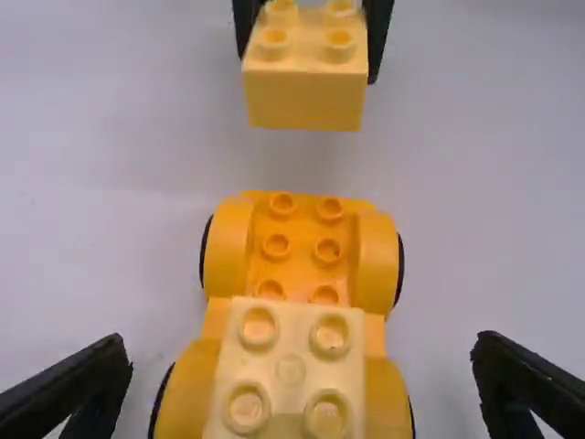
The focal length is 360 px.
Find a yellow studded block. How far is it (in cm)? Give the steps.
Position in the image: (305, 57)
Edges: (242, 65), (367, 65)
Size in the image = 367 - 242 = 125 px
True size ≈ 3.1 cm
Distance from the camera = focal length · true size / size in the image = 360 · 3.1 / 125 = 8.9 cm
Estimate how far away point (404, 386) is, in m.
0.084
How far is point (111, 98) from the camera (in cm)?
18.1
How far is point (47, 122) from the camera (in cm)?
16.9
